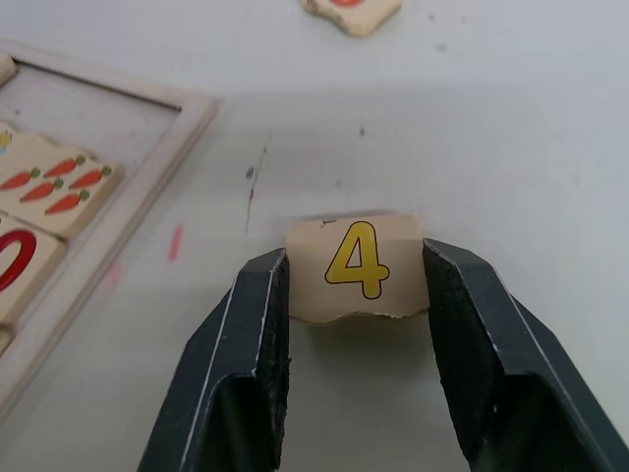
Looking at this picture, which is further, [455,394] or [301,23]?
[301,23]

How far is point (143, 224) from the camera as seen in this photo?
0.116m

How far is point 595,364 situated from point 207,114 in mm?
132

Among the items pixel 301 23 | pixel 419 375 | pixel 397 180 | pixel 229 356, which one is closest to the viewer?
pixel 229 356

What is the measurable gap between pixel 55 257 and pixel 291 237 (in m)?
0.068

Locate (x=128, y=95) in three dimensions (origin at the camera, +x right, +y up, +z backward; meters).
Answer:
(-0.068, 0.050, -0.139)

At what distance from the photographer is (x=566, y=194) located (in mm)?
109

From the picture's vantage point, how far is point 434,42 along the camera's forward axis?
0.462ft

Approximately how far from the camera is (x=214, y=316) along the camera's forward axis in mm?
68

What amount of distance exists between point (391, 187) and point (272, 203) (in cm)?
3.6

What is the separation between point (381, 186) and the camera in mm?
116

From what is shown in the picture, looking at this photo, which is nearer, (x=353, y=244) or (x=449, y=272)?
(x=449, y=272)

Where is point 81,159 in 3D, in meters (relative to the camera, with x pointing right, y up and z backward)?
(-0.075, 0.024, -0.122)

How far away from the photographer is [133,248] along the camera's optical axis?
11.3 cm

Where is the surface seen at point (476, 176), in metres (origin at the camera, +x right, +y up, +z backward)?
(0.048, 0.017, -0.114)

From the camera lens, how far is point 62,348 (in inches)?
3.95

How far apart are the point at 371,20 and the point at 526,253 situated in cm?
10.2

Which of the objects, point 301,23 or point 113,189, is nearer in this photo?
point 113,189

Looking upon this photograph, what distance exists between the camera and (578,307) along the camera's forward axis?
94 mm

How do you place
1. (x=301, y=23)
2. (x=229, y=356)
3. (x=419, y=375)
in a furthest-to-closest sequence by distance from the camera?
(x=301, y=23) > (x=419, y=375) > (x=229, y=356)

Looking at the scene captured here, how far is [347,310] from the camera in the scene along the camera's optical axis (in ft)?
0.298

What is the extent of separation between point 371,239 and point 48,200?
98 millimetres
